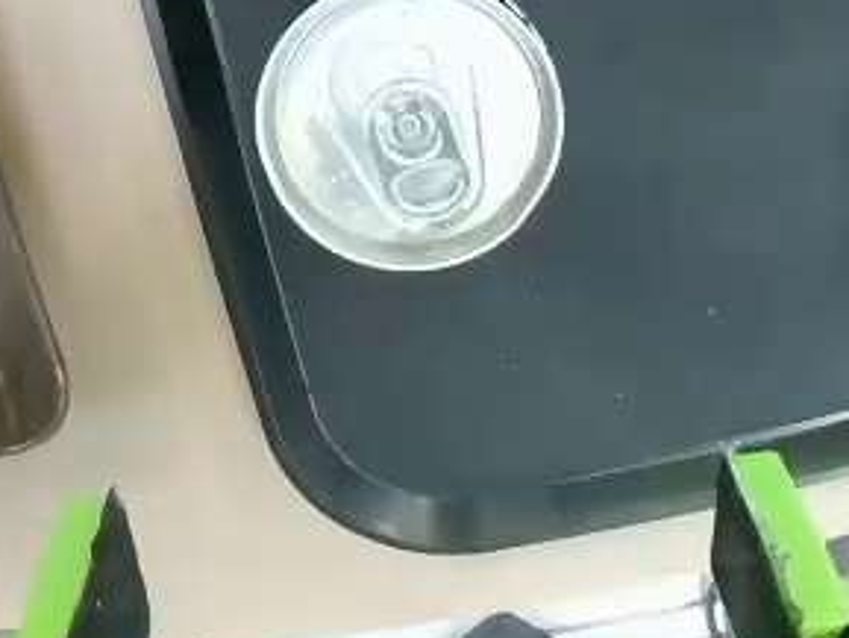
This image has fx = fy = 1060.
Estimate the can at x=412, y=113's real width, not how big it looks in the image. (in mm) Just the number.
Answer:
53
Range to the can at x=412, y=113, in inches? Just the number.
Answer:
7.0
